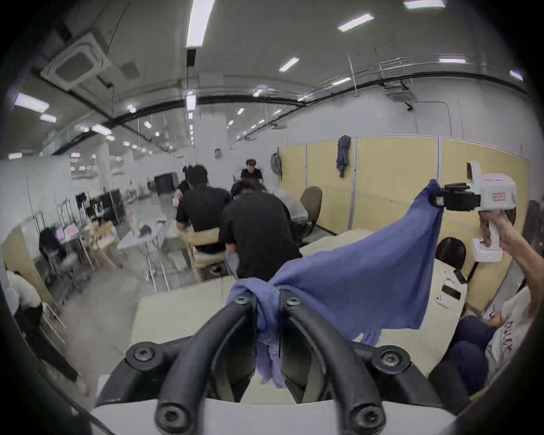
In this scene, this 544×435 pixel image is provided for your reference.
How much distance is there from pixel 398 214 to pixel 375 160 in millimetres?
626

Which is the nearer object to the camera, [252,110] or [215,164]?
[215,164]

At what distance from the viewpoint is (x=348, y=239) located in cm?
131.0

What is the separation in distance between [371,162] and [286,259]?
1475mm

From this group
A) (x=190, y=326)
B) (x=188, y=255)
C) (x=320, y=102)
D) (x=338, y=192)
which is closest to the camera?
(x=190, y=326)

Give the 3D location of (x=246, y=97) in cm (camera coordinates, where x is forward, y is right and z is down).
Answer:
(507.3, -96.7, -454.9)

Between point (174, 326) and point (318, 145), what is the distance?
2.603m

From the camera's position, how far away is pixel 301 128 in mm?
8192

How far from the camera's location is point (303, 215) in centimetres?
168.3

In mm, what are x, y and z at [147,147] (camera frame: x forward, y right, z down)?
(5502, -5596, -3178)

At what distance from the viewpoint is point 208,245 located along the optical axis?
127.5 centimetres

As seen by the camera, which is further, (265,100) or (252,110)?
(252,110)

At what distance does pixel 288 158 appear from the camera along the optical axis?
302.1 centimetres

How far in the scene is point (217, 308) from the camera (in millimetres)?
766

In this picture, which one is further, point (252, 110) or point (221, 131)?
point (252, 110)

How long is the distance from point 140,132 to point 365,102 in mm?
9650

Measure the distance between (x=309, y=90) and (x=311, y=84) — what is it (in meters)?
0.477

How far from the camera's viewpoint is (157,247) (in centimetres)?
149.1

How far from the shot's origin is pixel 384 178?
1426 millimetres

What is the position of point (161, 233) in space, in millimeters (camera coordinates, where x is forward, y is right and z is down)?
(1667, -1328, 188)

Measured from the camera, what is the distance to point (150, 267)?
1423 millimetres

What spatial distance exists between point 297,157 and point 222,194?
193.6 centimetres

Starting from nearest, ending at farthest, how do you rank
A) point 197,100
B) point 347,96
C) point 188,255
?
point 188,255 → point 197,100 → point 347,96
